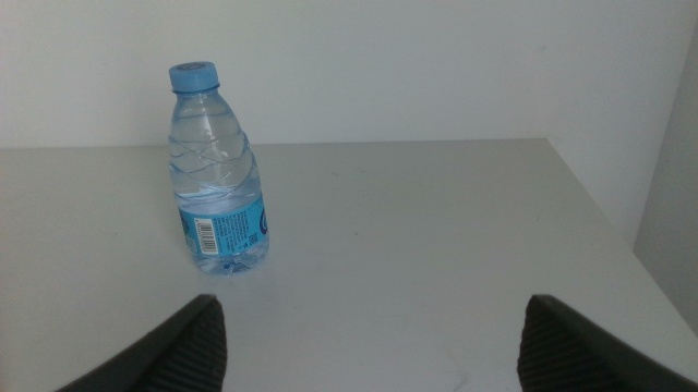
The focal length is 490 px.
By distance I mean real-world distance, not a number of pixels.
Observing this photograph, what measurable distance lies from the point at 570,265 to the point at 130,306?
34.8 cm

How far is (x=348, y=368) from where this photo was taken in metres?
0.311

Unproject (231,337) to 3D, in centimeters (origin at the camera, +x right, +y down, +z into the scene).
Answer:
(-7.6, 9.6, 34.3)

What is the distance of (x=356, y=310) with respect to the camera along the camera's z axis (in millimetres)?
361

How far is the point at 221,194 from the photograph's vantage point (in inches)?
14.58

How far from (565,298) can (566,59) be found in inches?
12.90

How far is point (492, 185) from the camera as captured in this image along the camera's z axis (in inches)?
20.95

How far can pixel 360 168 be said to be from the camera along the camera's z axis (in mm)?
584

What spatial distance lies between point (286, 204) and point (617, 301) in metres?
0.309

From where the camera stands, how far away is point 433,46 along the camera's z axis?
568 mm

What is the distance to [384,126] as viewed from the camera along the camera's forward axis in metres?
0.622

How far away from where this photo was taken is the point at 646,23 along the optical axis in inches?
21.53

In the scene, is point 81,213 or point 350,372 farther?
point 81,213

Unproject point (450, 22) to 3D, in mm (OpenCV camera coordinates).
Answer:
(122, -197, 553)

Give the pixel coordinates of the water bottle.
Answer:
(218, 175)

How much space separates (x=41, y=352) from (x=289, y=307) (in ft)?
0.558

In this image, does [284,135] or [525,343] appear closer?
[525,343]

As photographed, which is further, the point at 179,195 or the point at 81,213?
the point at 81,213
